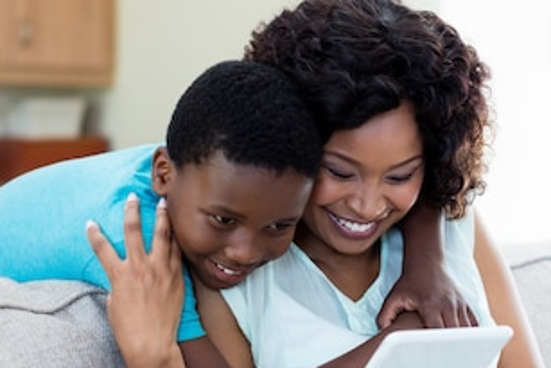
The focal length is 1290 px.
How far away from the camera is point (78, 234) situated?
4.52ft

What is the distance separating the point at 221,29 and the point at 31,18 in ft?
2.92

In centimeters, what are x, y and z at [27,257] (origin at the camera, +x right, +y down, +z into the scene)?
(-28, 8, 147)

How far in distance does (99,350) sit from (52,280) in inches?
5.0

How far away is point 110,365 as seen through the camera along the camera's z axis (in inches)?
54.5

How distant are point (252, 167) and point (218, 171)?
35 mm

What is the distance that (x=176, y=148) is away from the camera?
1.29 meters

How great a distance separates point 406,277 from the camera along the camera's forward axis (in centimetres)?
143

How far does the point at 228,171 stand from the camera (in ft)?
4.04

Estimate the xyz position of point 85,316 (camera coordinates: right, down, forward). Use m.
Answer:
(-0.21, 0.14, 1.40)

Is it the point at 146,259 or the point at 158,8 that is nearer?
the point at 146,259

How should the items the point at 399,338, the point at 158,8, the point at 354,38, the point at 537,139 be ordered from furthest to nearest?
the point at 158,8
the point at 537,139
the point at 354,38
the point at 399,338

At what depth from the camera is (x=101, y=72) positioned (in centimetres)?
435

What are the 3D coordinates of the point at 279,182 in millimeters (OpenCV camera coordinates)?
(4, -2, 1239)

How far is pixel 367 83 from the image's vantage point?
1.34m

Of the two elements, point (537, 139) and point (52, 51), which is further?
point (52, 51)

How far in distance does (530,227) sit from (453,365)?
6.42 feet

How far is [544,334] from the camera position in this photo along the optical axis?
1.87 meters

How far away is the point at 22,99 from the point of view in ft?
15.0

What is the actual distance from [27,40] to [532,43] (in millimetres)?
1829

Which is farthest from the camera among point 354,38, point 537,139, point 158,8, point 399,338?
point 158,8

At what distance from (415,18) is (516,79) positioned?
5.67ft

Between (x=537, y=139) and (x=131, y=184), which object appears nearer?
(x=131, y=184)
